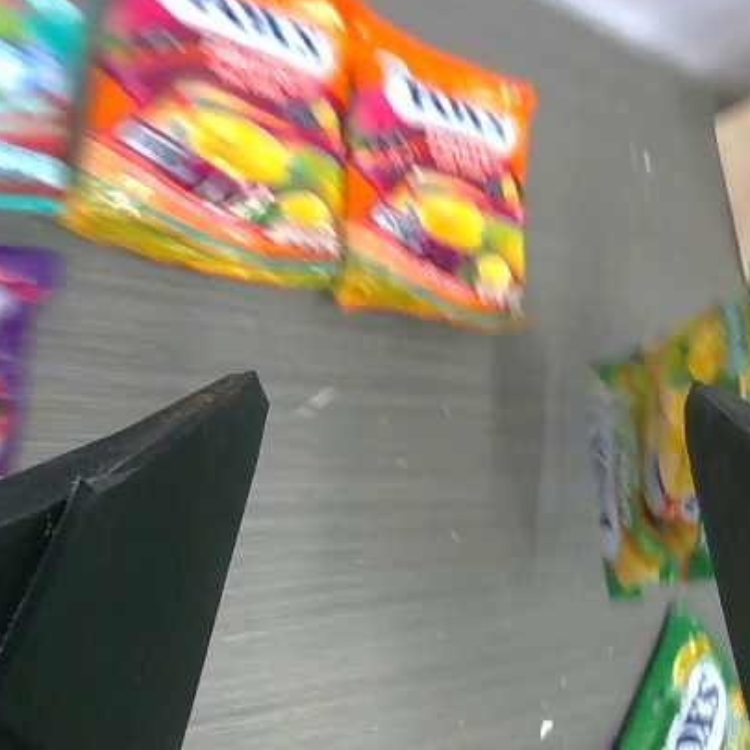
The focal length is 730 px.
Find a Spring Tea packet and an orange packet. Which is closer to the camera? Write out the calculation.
Spring Tea packet: pixel (212, 175), depth ≈ 34.4 cm
Orange packet: pixel (437, 125), depth ≈ 43.4 cm
Comparison: 34.4 < 43.4
Closer: Spring Tea packet
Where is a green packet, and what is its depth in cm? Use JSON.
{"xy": [689, 702], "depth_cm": 47.9}
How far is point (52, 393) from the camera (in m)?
0.307
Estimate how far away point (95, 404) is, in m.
0.317
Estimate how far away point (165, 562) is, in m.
0.104
